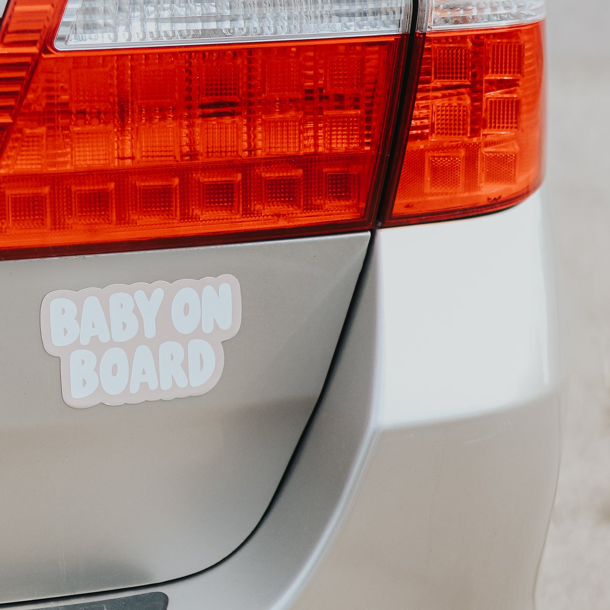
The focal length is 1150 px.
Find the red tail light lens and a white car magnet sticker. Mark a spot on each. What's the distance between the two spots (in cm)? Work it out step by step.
Red tail light lens: pixel (473, 124), depth ~ 85.7 cm
White car magnet sticker: pixel (141, 339), depth ~ 82.8 cm
Difference across the image ~ 29.2 cm
Depth difference = 85.7 - 82.8 = 2.9 cm
Distance = sqrt(difference across the image**2 + depth difference**2) = sqrt(29.2**2 + 2.9**2) = 29.3 cm
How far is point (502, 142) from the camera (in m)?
0.873
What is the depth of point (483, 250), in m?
0.868
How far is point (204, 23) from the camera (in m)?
0.798
